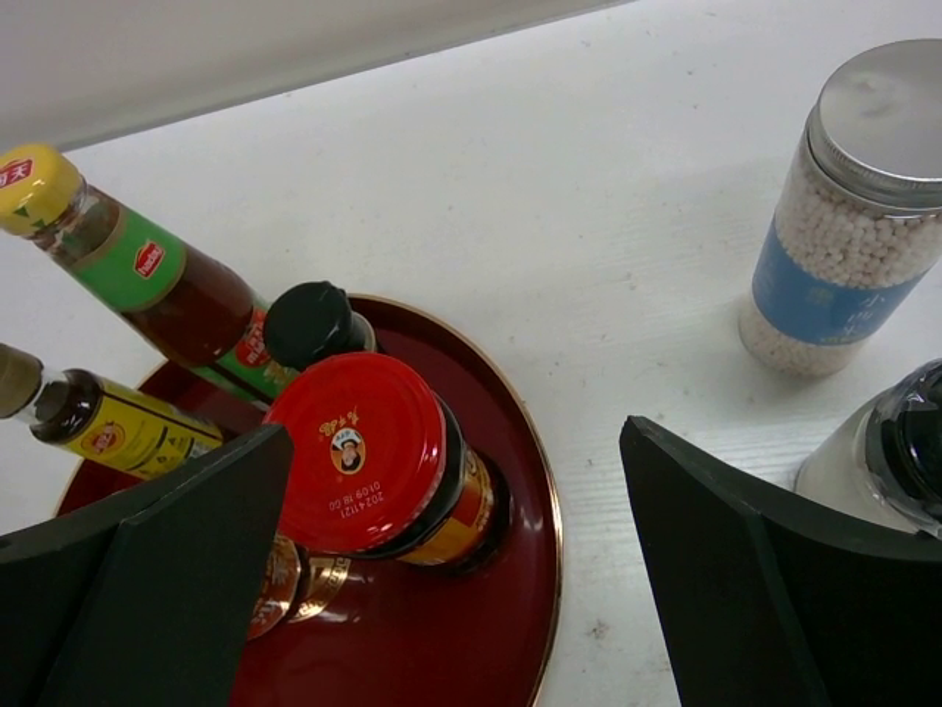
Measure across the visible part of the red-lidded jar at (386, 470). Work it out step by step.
Real size ~ 6.3 cm
Endpoints: (376, 557), (400, 363)
Size in the image = sqrt((400 - 376)**2 + (557 - 363)**2) = 195 px
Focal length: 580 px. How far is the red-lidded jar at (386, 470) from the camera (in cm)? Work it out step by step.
Depth = focal length * real size / size in the image = 580 * 6.3 / 195 = 18.7 cm
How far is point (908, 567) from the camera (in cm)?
5.0
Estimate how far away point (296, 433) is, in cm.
19.2
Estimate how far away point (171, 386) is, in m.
0.374
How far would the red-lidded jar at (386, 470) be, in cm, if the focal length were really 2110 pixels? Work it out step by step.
Depth = focal length * real size / size in the image = 2110 * 6.3 / 195 = 68.2 cm
